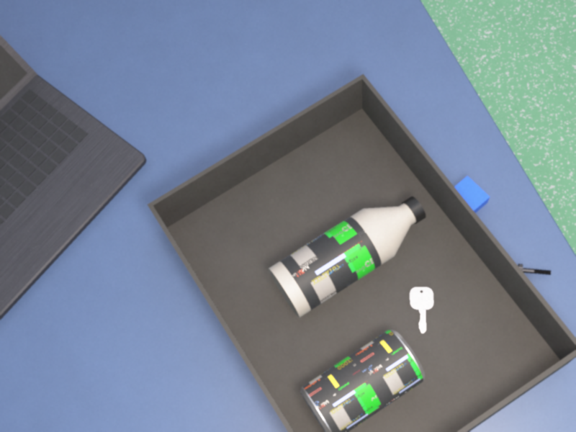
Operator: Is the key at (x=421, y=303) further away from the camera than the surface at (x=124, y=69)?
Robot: Nope
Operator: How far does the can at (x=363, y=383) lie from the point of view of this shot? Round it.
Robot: 83 centimetres
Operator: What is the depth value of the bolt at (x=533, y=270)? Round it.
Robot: 92 centimetres
